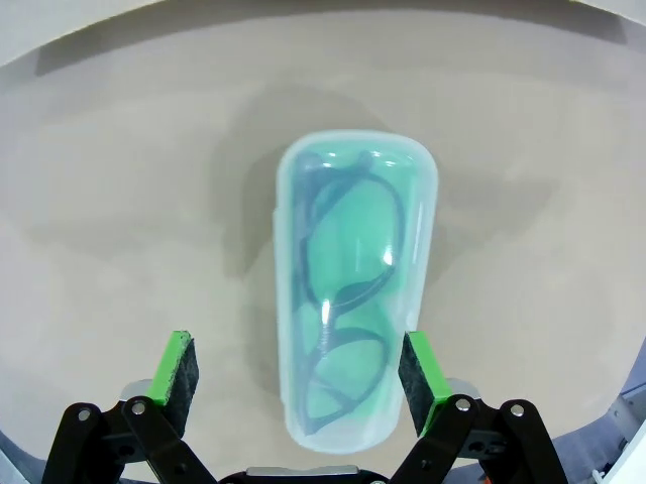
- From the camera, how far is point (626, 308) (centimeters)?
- It's about 18.9 centimeters away.
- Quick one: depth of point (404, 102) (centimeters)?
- Point (404, 102) sits about 14.1 centimeters away.
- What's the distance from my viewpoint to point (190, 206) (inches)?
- Roughly 6.1 inches from the viewpoint.
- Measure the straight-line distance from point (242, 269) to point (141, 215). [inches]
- roughly 2.2 inches
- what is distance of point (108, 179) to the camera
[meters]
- 0.148 meters from the camera.
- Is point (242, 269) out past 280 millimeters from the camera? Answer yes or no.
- no
